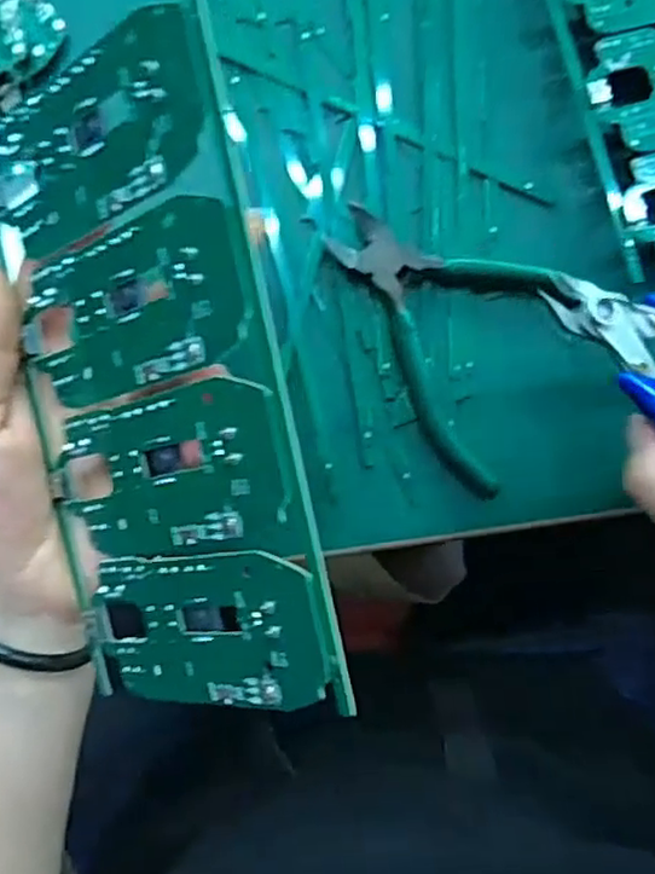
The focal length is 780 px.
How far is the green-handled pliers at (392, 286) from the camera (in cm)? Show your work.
Edges: (354, 225), (567, 301)
True size parallel to the image plane ≈ 9.2 cm
Size in the image = √((567 − 354)² + (301 − 225)²) = 226 px
Distance from the camera = focal length × true size / size in the image = 780 × 9.2 / 226 = 31.8 cm
